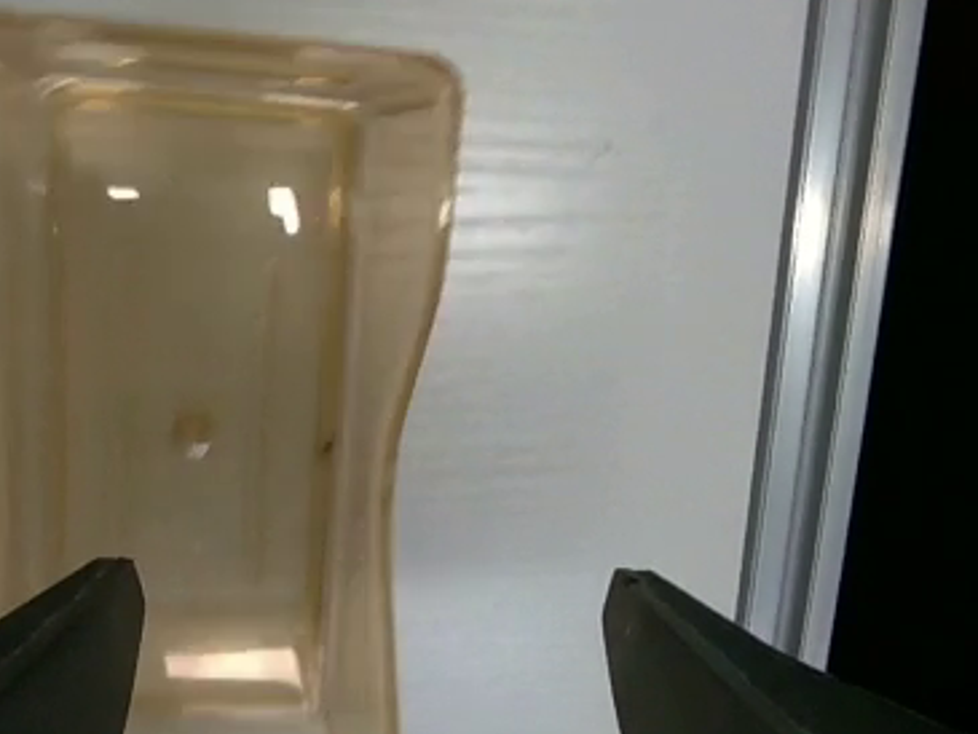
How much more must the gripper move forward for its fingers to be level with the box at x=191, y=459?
7.2 cm
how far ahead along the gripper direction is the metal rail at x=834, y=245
11.8 cm
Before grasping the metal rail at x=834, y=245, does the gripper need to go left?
no
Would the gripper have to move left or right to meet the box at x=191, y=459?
left
